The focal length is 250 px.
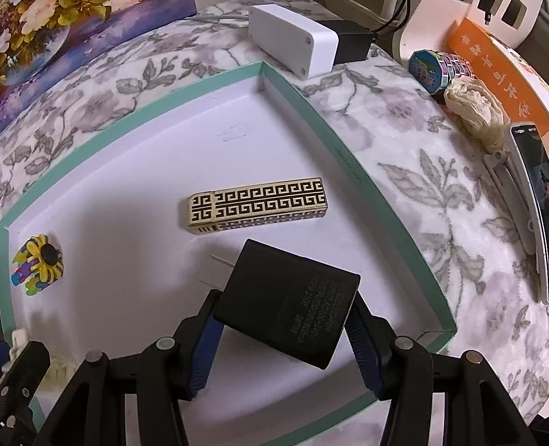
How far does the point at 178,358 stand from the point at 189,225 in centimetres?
8.2

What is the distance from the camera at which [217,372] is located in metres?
0.121

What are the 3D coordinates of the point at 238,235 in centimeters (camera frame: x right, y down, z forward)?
(-2.2, 0.7, 15.0)

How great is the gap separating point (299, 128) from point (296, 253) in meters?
0.090

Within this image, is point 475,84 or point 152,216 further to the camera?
point 475,84

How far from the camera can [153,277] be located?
0.141 metres

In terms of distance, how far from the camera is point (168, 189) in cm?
16.3

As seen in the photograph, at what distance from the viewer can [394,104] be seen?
196 millimetres

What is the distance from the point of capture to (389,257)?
13.9 centimetres

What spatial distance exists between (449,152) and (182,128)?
0.228 m

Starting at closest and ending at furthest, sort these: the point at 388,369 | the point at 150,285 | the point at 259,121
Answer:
the point at 388,369
the point at 150,285
the point at 259,121

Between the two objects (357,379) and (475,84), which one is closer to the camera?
(357,379)

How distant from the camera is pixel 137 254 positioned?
0.147m

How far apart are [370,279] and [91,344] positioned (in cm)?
18.9

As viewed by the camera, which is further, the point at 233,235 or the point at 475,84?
the point at 475,84

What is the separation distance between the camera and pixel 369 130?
183 millimetres

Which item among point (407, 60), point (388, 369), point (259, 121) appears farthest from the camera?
point (407, 60)

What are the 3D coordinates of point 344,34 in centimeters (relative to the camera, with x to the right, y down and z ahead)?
(6.4, -18.0, 18.5)

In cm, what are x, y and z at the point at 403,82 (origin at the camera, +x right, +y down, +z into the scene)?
(13.5, -15.1, 21.2)

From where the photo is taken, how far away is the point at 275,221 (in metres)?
0.148

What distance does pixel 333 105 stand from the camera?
19.3cm

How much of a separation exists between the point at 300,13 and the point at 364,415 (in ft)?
1.472

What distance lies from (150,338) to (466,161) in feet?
0.923
